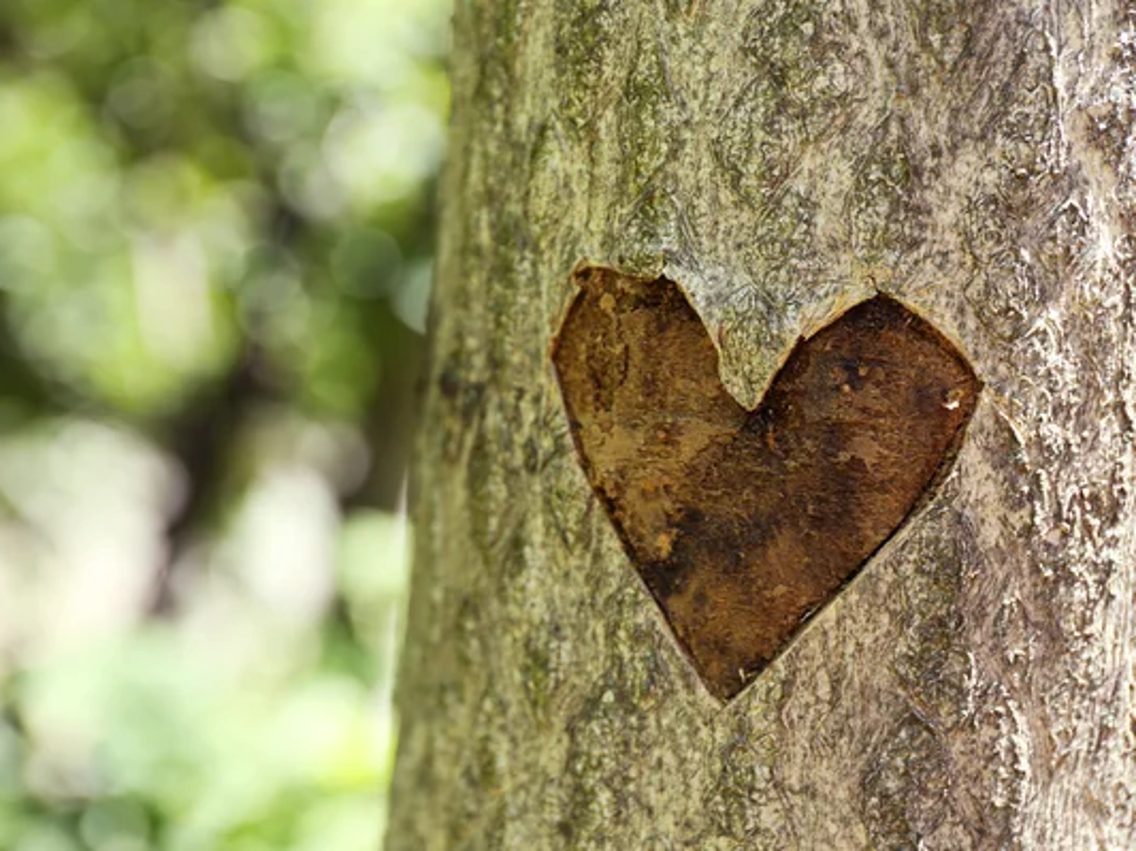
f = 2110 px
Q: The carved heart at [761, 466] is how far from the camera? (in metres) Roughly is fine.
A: It's 0.48 m away.
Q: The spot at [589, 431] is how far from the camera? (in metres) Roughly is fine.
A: It's 0.51 m away.
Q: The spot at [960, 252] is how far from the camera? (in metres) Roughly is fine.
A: It's 0.47 m away.
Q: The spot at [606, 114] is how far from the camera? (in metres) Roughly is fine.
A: It's 0.50 m away.
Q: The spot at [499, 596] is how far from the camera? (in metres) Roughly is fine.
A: It's 0.54 m away.
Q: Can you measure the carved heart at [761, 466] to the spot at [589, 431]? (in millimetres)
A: I'd say 48 mm.
